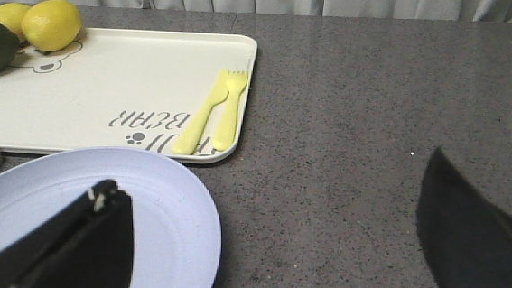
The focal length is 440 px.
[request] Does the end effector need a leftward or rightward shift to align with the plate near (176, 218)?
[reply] Left.
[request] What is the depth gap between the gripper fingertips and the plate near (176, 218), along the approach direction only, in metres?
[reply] Around 0.210 metres.
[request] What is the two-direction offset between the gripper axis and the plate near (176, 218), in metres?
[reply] Left: 0.076 metres, then down: 0.162 metres.
